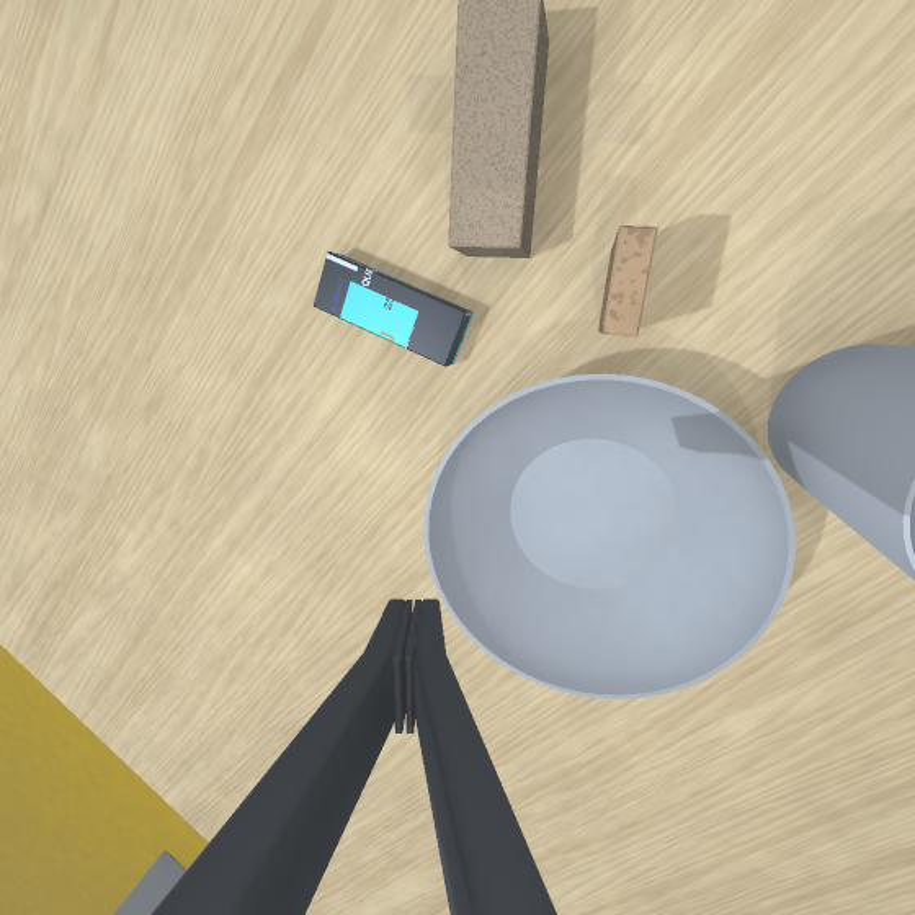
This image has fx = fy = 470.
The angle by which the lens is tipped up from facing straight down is 22°.
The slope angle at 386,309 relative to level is 0°.
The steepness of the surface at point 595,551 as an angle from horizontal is 0°.
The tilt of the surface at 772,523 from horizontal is 63°.
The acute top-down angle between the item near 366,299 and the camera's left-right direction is 22°.
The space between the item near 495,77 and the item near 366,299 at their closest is 2.4 centimetres.
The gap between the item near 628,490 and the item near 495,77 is 5.8 centimetres.
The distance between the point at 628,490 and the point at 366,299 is 17.1 centimetres.
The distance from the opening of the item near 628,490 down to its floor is 4.1 centimetres.
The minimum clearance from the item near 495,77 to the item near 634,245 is 3.8 centimetres.
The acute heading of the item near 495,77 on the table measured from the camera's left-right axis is 87°.
